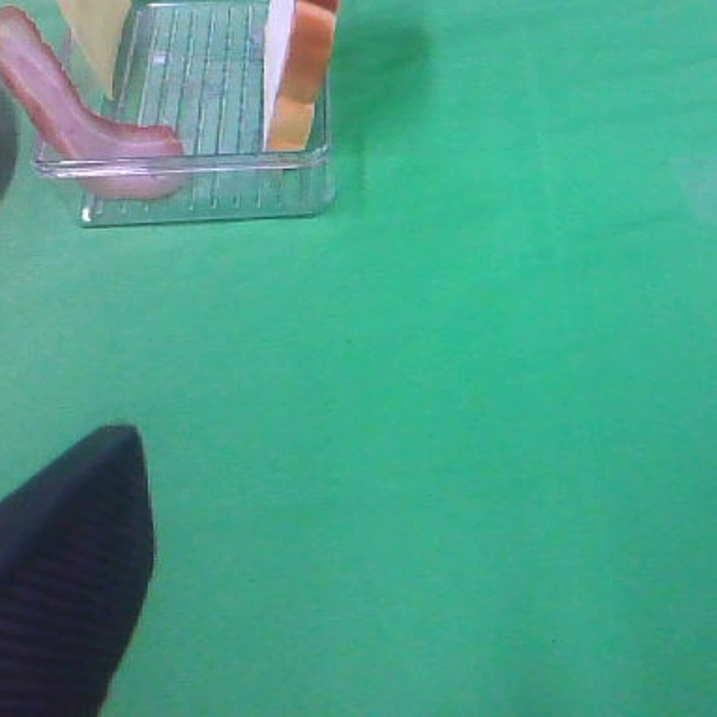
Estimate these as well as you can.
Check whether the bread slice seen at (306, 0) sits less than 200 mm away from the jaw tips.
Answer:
Nope
